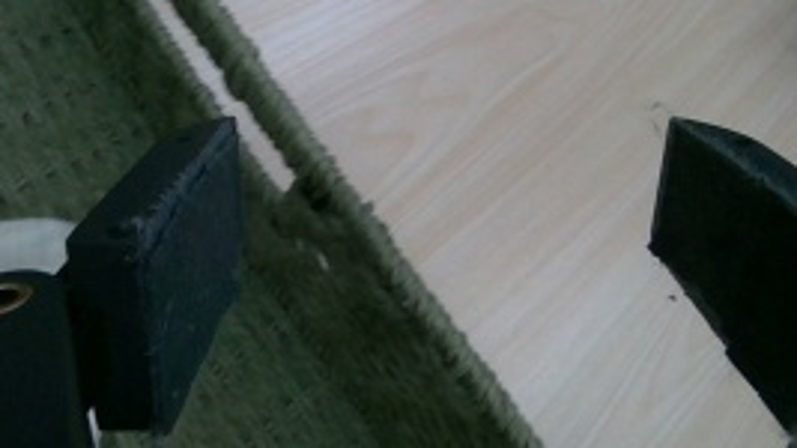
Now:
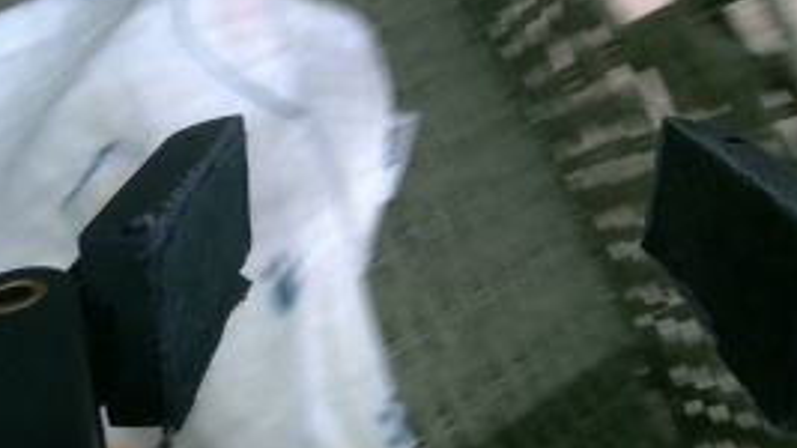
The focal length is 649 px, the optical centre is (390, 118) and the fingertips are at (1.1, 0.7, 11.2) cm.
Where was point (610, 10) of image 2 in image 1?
[268, 190]
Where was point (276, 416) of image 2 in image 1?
out of view
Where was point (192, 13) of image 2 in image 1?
out of view
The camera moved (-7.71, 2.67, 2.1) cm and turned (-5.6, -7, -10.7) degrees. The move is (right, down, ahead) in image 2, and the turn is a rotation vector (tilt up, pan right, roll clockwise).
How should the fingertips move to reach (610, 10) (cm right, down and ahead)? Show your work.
Match in image 1: (268, 190)
Lens distortion: small
With the camera's turn undone = (268, 190) rotated by (5.6, 7, 10.7) degrees = (344, 110)
Disparity in x = 344 - 610 = -266 px
Pixels from centre = 344 - 390 = -46 px
Depth = (focal length * move right - pixels from centre * move ahead) / disparity = (649 * (-7.71) - (-46) * 2.1) / (-266) = (-5003.79 - (-96.6)) / (-266) = -4907.19 / (-266) = 18.4 cm
Right of the camera = (x - centre x) * depth / focal length = (610 - 390) * 18.4 / 649 = 6.2 cm
Down from the camera = (y - centre y) * depth / focal length = (10 - 118) * 18.4 / 649 = -3.1 cm
Offset = (right, down, depth) - fingertips = (6.2, -3.1, 18.4) - (1.1, 0.7, 11.2) = (5.1, -3.8, 7.2) cm
Between the fingers? no
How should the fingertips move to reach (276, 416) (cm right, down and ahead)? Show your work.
Match in image 1: out of view, so can't triangulate
Depth by eye ≈ 15.0 cm
Right of the camera = (x - centre x) * depth / focal length = (276 - 390) * 15.0 / 649 = -2.6 cm
Down from the camera = (y - centre y) * depth / focal length = (416 - 118) * 15.0 / 649 = 6.9 cm
Offset = (right, down, depth) - fingertips = (-2.6, 6.9, 15.0) - (1.1, 0.7, 11.2) = (-3.7, 6.2, 3.8) cm
Between the fingers? no
